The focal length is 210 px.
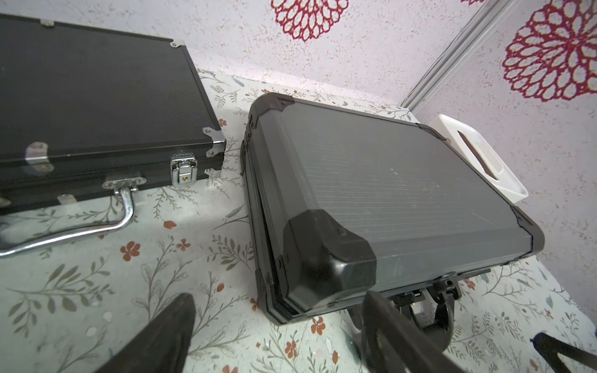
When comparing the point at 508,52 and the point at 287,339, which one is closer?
the point at 287,339

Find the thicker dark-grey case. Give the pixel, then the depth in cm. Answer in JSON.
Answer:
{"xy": [387, 181], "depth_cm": 20.6}

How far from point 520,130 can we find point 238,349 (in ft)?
2.397

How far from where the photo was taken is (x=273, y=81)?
485 mm

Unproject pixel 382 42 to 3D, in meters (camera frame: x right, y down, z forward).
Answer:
(0.238, -0.320, 0.500)

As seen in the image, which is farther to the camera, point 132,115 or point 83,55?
point 83,55

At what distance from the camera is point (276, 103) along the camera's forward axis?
0.741 feet

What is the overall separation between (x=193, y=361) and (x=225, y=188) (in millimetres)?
164

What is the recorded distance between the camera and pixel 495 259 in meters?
0.203

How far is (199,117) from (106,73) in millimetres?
105

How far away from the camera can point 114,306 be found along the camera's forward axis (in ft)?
0.558

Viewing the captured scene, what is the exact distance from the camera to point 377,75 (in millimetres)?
569

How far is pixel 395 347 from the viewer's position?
78mm

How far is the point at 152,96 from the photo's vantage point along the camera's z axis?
23.0 centimetres

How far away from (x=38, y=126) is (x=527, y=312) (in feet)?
2.100

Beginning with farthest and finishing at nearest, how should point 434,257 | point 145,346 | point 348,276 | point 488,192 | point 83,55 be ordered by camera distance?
point 488,192
point 83,55
point 434,257
point 348,276
point 145,346

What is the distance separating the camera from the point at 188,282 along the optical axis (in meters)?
0.197

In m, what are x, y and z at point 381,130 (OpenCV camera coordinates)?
(0.133, -0.070, 0.284)

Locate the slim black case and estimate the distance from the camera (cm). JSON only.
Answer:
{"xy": [96, 96], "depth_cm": 20.5}
